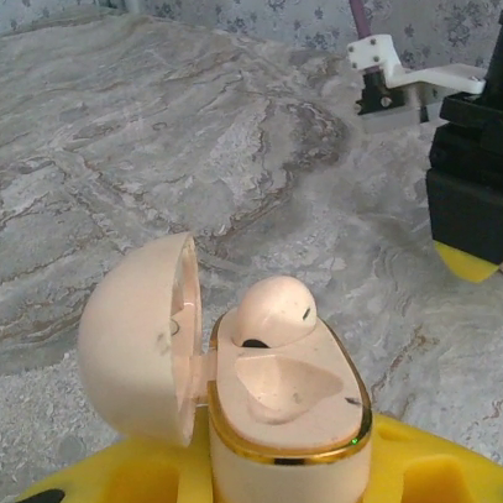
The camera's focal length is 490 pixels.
Q: Need depth of the lid from the camera.
A: 6 centimetres
Q: Need depth of the seated earbud from the camera.
A: 7 centimetres
Q: Is the seated earbud's width under 2.9 centimetres?
A: Yes
